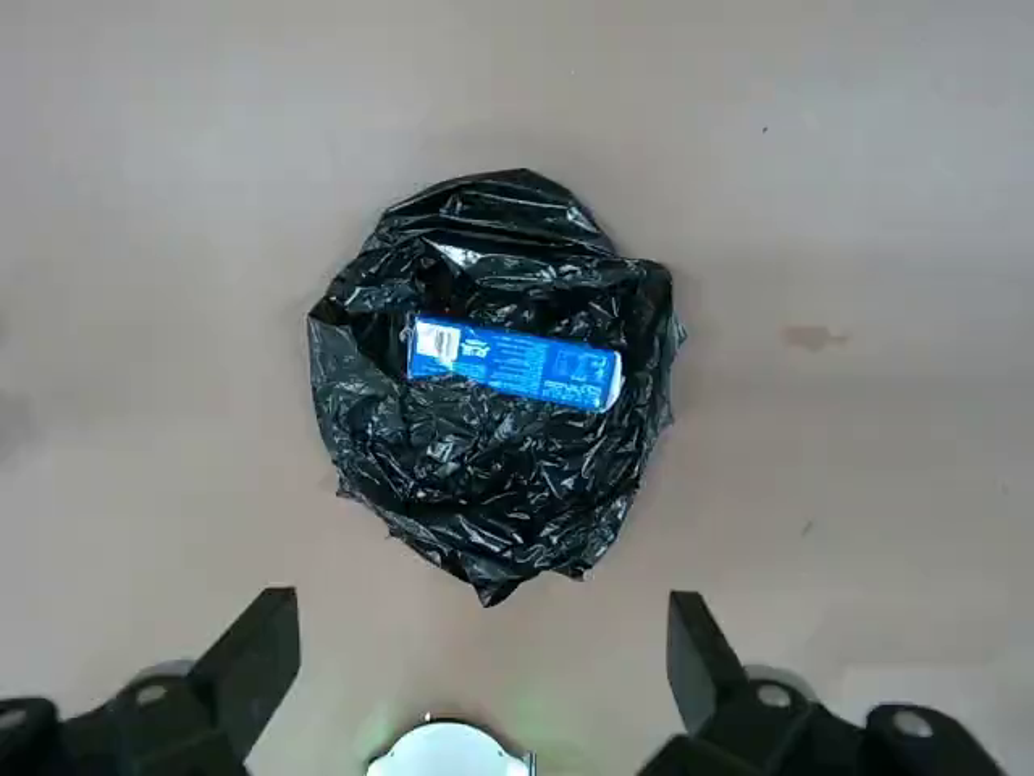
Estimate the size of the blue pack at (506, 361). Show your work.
Real size ≈ 18.9 cm
Edge pixels: (407, 343), (623, 384)
Size in the image = √((623 - 407)² + (384 - 343)²) = 220 px
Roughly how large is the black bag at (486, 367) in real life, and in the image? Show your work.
Real size ≈ 32.9 cm
Edge pixels: (349, 262), (639, 485)
Size in the image = √((639 - 349)² + (485 - 262)²) = 366 px
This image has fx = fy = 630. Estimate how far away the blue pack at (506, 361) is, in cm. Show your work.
Depth = focal length · real size / size in the image = 630 · 18.9 / 220 = 54.1 cm
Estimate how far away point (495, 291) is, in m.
0.556
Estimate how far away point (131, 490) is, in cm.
63.5
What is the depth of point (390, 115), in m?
0.531
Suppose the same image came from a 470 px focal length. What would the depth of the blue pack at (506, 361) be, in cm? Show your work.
Depth = focal length · real size / size in the image = 470 · 18.9 / 220 = 40.4 cm
